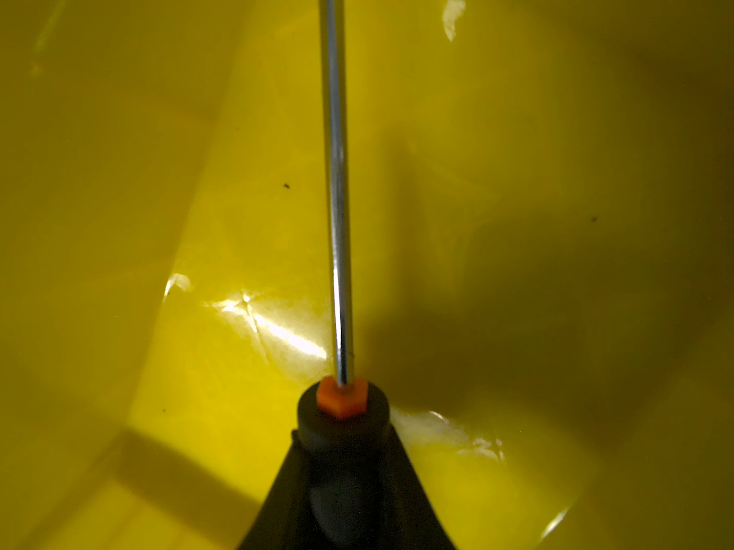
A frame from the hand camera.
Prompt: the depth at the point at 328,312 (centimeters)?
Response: 10.7 cm

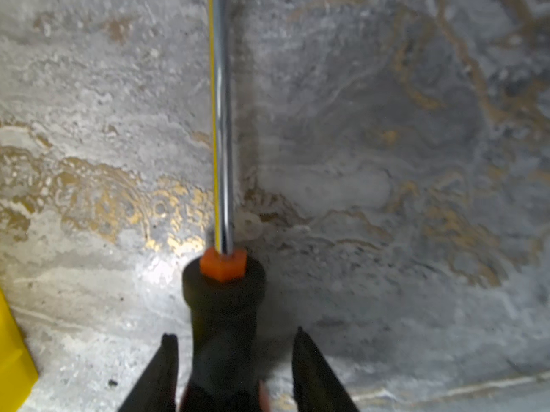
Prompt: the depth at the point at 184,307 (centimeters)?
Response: 10.4 cm

